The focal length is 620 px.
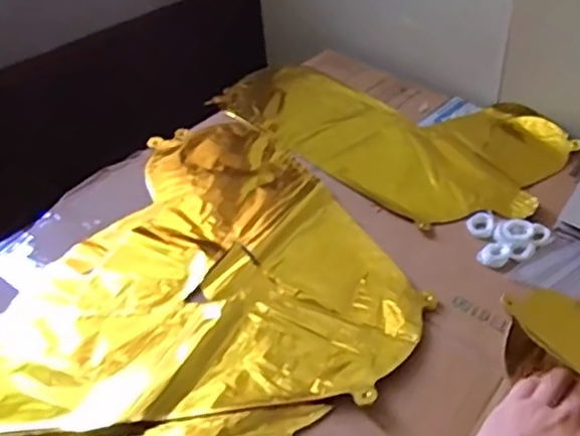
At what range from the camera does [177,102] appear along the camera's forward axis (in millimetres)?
1310

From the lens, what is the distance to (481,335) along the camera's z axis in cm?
50.9

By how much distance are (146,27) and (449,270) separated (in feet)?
2.665

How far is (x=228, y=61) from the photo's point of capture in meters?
1.336

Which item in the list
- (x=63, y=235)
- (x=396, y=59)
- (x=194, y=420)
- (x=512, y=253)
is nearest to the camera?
(x=194, y=420)

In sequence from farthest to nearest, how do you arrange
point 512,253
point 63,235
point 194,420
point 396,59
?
point 396,59 → point 63,235 → point 512,253 → point 194,420

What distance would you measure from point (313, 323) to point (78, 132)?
0.788 meters

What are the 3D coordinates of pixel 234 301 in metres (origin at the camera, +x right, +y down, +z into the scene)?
(-0.044, 0.070, 0.562)

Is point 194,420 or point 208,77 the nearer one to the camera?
point 194,420

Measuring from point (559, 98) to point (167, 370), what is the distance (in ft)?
1.710

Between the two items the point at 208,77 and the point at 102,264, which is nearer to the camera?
the point at 102,264

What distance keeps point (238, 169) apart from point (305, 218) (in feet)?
0.379

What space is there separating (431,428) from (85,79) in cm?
88.4

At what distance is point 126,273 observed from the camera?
1.966ft

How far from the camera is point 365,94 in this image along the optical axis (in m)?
0.788

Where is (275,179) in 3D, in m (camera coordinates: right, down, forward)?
(-0.013, -0.042, 0.673)

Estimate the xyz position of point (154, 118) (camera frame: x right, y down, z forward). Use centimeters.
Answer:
(-26.4, -20.3, 129.2)

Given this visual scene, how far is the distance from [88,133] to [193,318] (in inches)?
29.29

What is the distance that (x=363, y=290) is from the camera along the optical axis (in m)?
0.555

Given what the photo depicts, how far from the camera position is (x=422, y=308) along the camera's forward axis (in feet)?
1.734

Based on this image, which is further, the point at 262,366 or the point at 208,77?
the point at 208,77

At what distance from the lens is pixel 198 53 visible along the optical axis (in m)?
1.271

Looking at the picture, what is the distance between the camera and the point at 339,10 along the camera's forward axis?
116.9cm
